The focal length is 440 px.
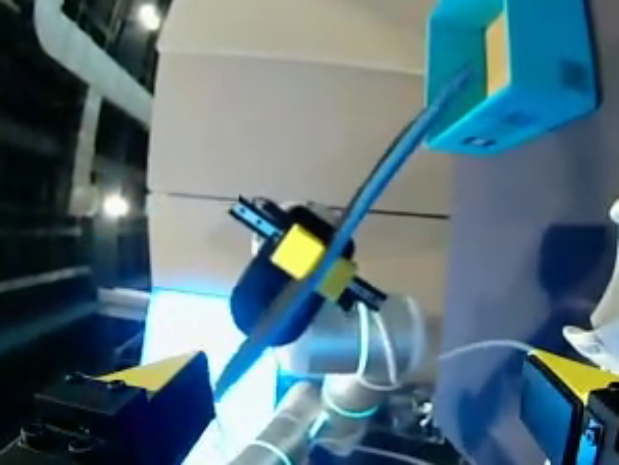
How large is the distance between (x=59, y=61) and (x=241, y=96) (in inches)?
172.73

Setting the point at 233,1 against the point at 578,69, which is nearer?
the point at 578,69

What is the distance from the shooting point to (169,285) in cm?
219.2

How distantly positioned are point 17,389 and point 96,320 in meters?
1.78

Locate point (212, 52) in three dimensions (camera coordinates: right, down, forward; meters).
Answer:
(-0.467, -0.817, 1.878)

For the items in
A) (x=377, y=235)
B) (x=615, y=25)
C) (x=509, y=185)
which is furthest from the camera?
(x=377, y=235)

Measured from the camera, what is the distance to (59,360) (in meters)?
5.32

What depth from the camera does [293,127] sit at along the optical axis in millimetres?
1982

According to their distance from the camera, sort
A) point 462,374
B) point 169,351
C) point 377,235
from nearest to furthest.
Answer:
point 462,374, point 169,351, point 377,235

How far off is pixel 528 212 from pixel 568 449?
0.66 meters

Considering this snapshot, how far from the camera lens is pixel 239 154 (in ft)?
6.62

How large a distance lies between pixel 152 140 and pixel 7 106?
3.74 metres

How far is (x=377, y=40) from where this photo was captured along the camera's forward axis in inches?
75.83

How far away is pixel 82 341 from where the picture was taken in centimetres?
576.9

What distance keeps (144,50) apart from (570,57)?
21.951 ft

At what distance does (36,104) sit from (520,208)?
583.0cm

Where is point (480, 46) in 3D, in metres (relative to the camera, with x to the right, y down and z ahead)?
(0.365, -0.403, 0.835)

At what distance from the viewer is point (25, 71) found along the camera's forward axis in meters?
4.39

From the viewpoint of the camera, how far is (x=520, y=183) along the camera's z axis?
0.70 m

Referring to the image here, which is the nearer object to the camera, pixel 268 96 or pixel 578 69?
pixel 578 69

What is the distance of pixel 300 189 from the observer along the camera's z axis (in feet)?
6.76

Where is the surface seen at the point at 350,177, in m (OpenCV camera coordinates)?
(0.189, -0.258, 2.043)

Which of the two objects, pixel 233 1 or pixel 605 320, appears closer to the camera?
pixel 605 320
